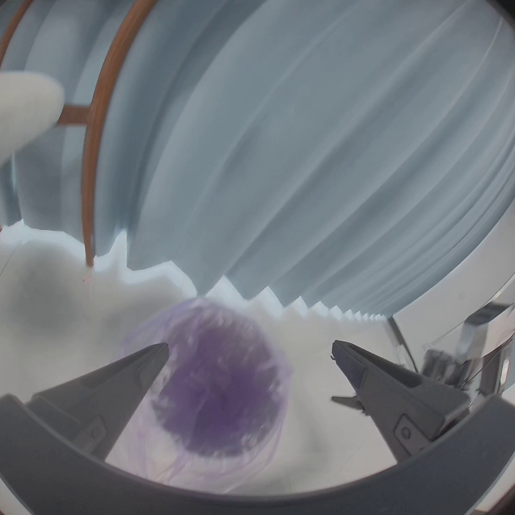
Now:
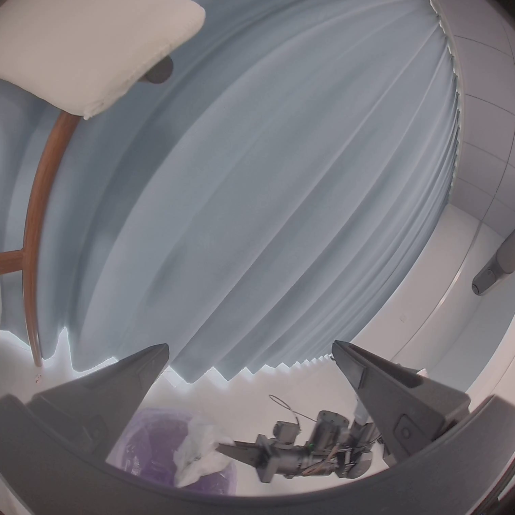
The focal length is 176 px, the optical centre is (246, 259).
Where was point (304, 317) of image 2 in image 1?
[374, 250]
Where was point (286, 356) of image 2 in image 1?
[343, 298]
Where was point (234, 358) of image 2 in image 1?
[291, 282]
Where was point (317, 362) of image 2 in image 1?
[368, 319]
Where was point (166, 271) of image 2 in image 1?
[241, 146]
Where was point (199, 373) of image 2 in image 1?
[255, 290]
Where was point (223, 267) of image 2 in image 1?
[307, 140]
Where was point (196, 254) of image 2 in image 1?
[278, 126]
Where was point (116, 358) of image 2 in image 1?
[174, 263]
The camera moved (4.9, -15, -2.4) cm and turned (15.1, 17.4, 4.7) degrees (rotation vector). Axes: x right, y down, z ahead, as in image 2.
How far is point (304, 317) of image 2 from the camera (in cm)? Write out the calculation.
In image 1: (374, 250)
Lens distortion: too large to triangulate
Estimated depth ≈ 74.0 cm
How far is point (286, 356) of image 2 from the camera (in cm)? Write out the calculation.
In image 1: (343, 298)
Lens distortion: too large to triangulate
Estimated depth ≈ 100.7 cm
